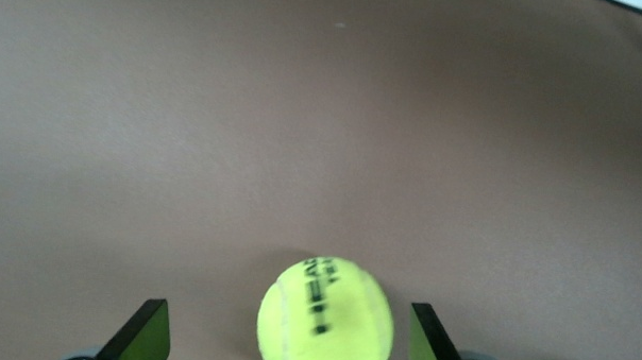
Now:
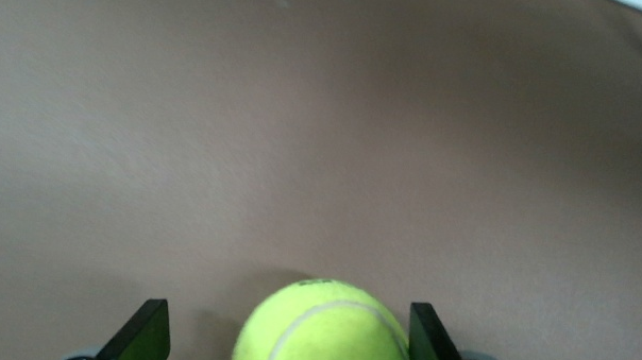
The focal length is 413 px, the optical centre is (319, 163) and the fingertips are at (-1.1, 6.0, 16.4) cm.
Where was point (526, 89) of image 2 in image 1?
[542, 88]
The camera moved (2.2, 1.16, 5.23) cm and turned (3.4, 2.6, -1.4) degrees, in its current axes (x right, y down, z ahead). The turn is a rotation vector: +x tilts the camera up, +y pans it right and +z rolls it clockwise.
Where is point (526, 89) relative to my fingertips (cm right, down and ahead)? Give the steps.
Match in image 1: (542, 88)
Lens distortion: small
Corrected for the turn = (542, 88) rotated by (-3.4, -2.6, 1.4) degrees = (518, 120)
Disparity in y = 120 - 89 = 31 px
Pixels from centre = 120 - 163 = -43 px
Depth = (focal length · move down - pixels from centre · move ahead) / disparity = (413 · 1.16 - (-43) · 5.23) / 31 = (479.08 - (-224.89)) / 31 = 703.97 / 31 = 22.7 cm
Right of the camera = (x - centre x) · depth / focal length = (526 - 319) · 22.7 / 413 = 11.4 cm
Down from the camera = (y - centre y) · depth / focal length = (89 - 163) · 22.7 / 413 = -4.1 cm
Offset = (right, down, depth) - fingertips = (11.4, -4.1, 22.7) - (-1.1, 6.0, 16.4) = (12.5, -10.1, 6.3) cm
Between the fingers? no
